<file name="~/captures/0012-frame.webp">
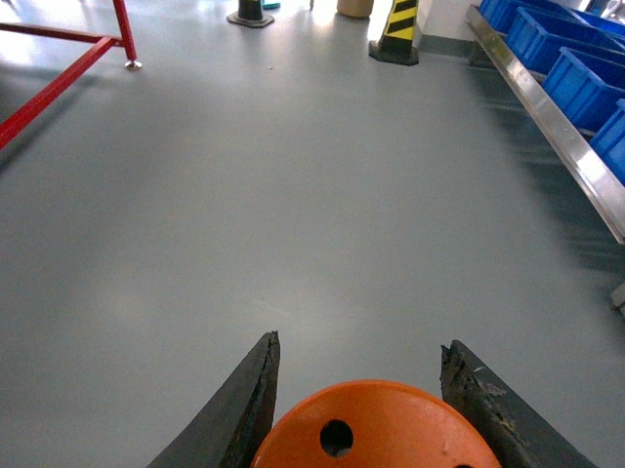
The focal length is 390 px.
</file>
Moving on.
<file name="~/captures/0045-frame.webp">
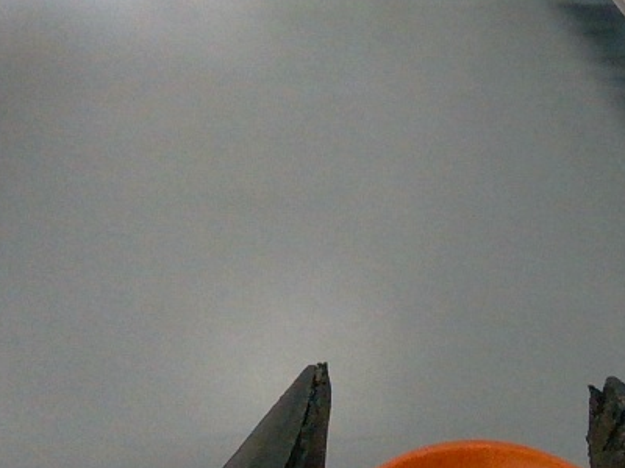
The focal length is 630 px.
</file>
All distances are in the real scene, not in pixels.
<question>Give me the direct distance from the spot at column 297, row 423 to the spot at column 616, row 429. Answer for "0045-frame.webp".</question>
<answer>0.04 meters</answer>
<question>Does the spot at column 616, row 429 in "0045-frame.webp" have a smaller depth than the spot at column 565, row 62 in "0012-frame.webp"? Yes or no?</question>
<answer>Yes</answer>
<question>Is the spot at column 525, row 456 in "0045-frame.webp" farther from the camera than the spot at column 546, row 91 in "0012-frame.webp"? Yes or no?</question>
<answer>No</answer>
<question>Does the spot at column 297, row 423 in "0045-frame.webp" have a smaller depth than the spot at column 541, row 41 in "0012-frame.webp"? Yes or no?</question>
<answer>Yes</answer>
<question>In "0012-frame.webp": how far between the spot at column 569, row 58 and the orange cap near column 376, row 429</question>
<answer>1.98 meters</answer>
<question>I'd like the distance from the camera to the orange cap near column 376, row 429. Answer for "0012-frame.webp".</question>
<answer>0.07 meters</answer>
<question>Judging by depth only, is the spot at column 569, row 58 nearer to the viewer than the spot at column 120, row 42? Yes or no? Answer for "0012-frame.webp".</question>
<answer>Yes</answer>
